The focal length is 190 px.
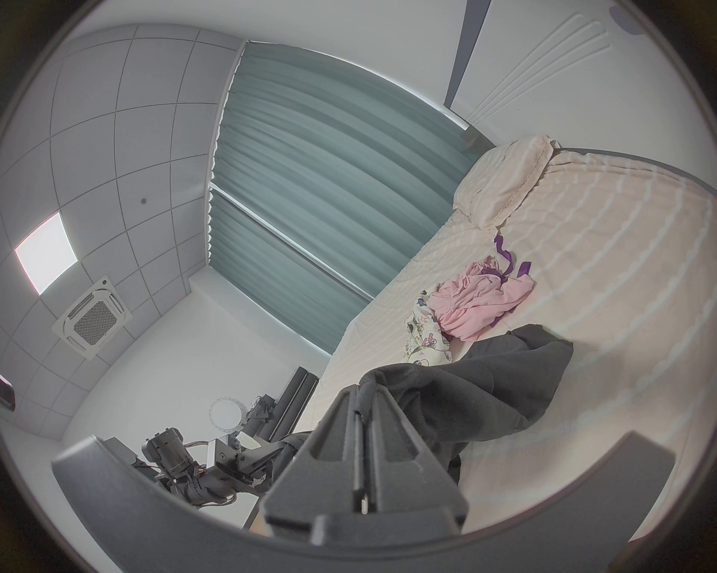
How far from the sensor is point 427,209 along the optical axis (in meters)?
1.488

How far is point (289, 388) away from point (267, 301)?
1.380 m

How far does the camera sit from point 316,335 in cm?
301.6

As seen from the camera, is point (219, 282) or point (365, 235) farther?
point (219, 282)

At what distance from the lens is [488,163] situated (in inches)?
28.94

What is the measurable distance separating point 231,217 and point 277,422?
9.150 feet

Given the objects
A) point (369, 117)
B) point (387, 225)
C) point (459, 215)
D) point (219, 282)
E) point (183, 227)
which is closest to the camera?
point (459, 215)

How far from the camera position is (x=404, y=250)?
1.759 m

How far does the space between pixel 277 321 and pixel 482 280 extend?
3174 millimetres

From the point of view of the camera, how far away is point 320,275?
2261mm

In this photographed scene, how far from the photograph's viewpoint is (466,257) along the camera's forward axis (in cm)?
66.5

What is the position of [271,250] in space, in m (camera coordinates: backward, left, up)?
(-2.287, 1.083, 0.457)

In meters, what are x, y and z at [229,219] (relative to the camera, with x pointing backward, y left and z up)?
(-2.221, 1.721, 0.907)

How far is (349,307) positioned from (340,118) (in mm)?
1993

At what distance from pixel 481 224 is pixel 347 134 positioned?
134.9cm

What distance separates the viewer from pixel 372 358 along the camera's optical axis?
0.916 meters

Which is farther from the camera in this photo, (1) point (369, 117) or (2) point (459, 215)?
(1) point (369, 117)

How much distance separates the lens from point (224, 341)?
8.861ft

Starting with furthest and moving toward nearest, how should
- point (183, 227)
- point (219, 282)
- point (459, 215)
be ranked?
1. point (219, 282)
2. point (183, 227)
3. point (459, 215)

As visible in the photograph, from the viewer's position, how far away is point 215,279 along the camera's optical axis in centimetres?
290.2

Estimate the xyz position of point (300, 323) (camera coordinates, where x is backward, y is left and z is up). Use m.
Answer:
(-2.958, 0.902, -0.573)

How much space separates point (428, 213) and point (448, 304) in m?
1.270

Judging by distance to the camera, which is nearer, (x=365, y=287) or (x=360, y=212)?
(x=360, y=212)
